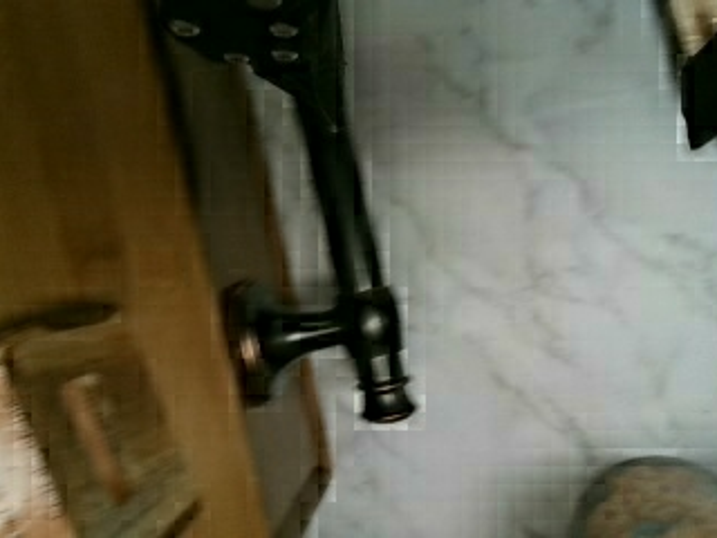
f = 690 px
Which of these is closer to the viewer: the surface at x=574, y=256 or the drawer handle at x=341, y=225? The drawer handle at x=341, y=225
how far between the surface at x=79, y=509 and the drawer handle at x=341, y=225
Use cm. 14.2 cm
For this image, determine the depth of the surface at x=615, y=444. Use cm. 35.5 cm
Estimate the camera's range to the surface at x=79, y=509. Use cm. 19.0 cm
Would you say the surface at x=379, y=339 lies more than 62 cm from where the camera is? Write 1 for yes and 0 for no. 0
